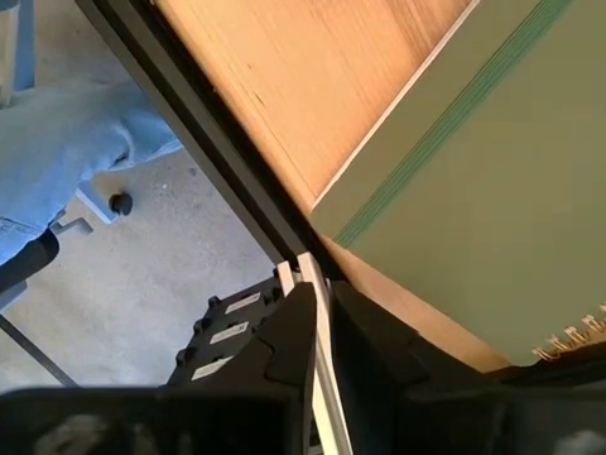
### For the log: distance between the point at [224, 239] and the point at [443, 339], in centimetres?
about 98.7 cm

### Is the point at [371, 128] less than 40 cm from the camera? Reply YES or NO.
YES

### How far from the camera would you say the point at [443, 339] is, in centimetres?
about 21.6 cm

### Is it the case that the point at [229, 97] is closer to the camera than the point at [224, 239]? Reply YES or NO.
YES

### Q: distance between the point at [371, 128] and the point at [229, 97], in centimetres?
about 6.1 cm

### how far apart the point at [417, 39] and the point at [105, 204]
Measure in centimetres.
about 116.5 cm

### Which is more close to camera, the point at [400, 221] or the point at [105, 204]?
the point at [400, 221]

